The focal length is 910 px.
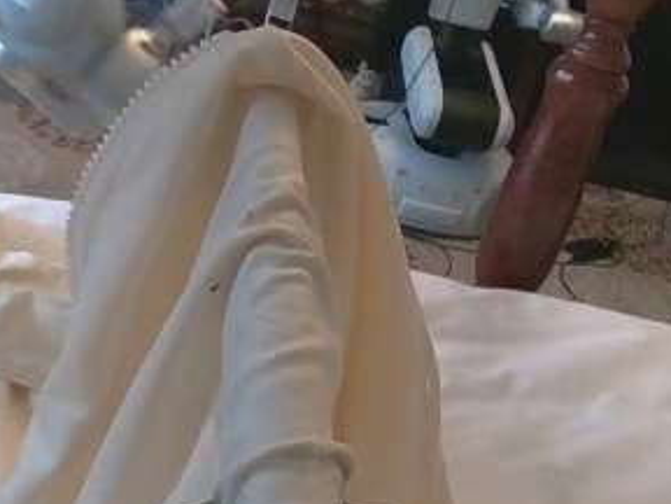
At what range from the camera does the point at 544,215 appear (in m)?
1.114

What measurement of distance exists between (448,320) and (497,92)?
1777 millimetres

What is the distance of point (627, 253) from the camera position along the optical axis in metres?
3.044

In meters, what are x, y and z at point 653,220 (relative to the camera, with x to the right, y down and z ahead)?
(1.119, -0.105, 3.398)

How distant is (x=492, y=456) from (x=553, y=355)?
200mm

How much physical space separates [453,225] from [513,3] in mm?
701

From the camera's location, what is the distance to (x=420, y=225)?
8.614 feet

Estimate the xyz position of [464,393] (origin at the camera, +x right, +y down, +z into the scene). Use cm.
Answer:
(10.9, 12.2, 79.3)

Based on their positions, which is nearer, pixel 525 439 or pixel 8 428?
pixel 8 428

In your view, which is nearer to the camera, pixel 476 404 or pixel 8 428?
pixel 8 428

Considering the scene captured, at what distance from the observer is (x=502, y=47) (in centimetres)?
288.8

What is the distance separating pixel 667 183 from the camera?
3602mm

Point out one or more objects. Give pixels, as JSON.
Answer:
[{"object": "cream fabric", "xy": [262, 290]}]

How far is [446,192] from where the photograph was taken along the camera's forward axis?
2579 mm

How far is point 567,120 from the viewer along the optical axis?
3.533ft

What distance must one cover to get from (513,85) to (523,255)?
191.6 centimetres

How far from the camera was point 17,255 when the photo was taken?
2.442 feet
